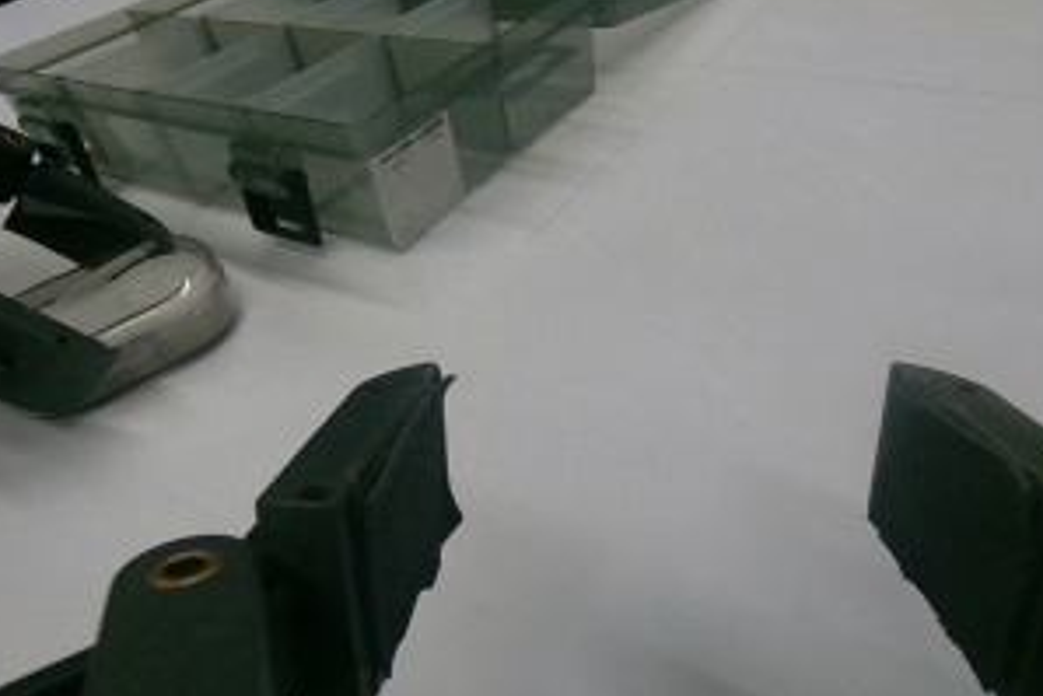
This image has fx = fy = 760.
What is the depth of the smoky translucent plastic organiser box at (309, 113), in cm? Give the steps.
Real size ≈ 19.5 cm
Endpoints: (19, 113), (565, 113)
Size in the image = 565 - 19 = 546 px
Depth = focal length * real size / size in the image = 760 * 19.5 / 546 = 27.1 cm
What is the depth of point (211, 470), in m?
0.18
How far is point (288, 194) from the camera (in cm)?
22.1
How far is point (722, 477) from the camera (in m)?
0.16
